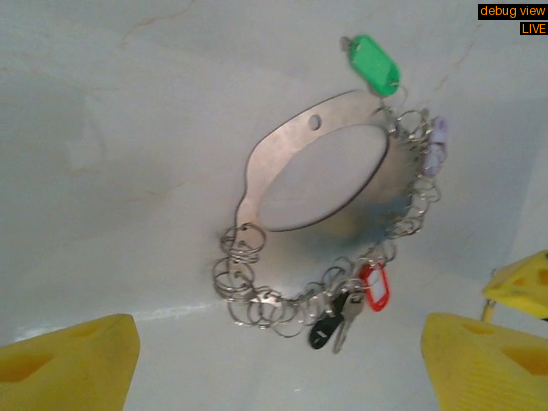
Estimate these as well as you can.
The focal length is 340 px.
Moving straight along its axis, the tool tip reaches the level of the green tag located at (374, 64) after 16 cm.
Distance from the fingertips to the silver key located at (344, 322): 18 cm.
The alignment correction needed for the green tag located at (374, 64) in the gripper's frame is 6 cm to the right and 6 cm up.
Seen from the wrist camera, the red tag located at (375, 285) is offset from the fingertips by 8 cm to the right.
